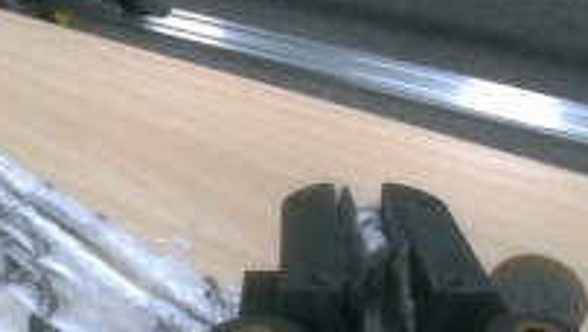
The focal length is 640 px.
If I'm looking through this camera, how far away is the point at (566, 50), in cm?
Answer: 125.7 cm
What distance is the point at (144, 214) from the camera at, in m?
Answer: 0.376 m
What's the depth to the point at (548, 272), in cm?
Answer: 32.5 cm
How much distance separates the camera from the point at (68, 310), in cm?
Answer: 10.4 cm
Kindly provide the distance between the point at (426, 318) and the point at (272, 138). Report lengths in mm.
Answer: 328 mm
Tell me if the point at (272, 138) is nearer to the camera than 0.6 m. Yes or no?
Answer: yes
